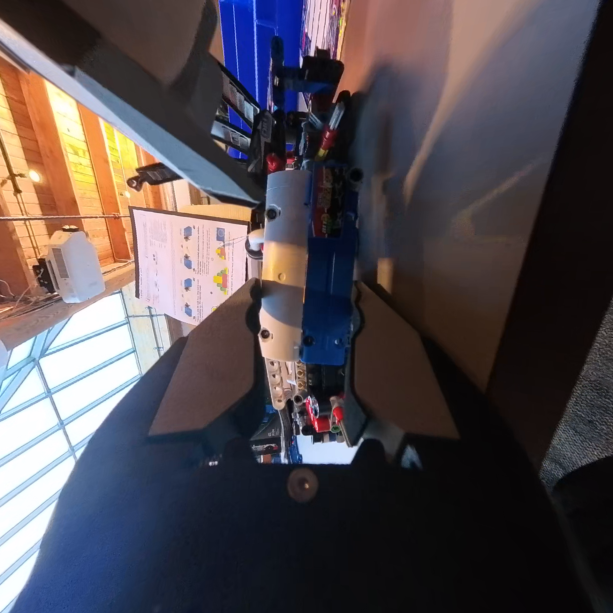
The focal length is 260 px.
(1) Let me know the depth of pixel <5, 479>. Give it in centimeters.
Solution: 430 centimeters
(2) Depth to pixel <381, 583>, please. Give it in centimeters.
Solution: 4 centimeters
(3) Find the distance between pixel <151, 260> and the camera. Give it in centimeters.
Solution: 75 centimeters
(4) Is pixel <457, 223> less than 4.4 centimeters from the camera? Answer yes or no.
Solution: No
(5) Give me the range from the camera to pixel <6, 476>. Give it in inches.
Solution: 169 inches
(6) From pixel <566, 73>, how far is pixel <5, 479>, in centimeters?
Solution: 724 centimeters
